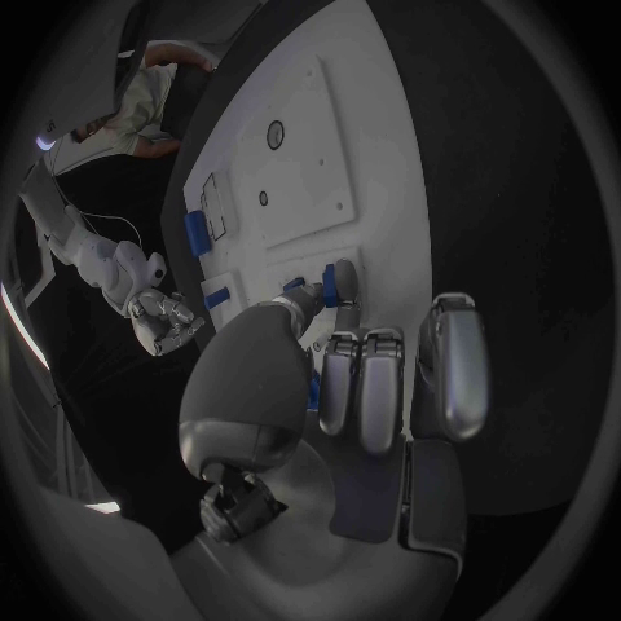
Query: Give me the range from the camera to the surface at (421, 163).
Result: roughly 8.6 cm
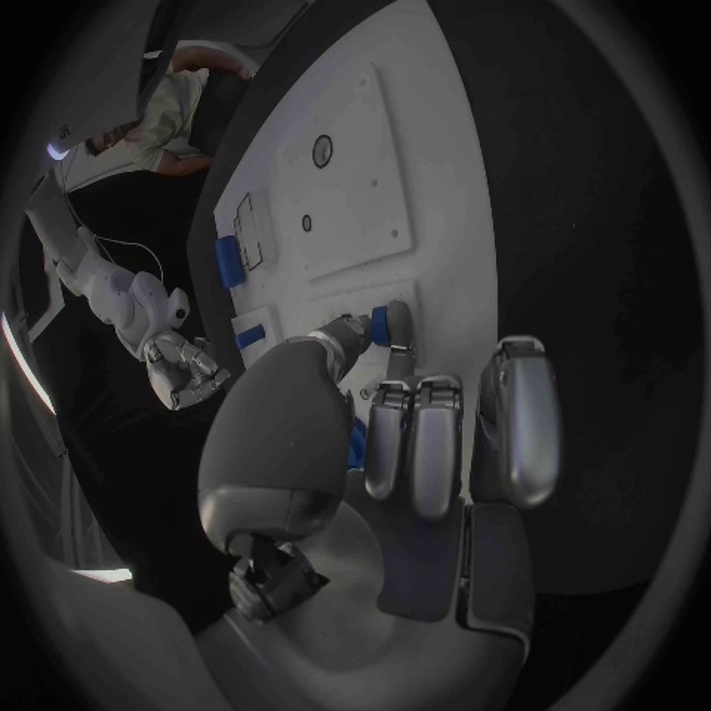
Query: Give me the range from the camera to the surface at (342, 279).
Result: roughly 16.4 cm
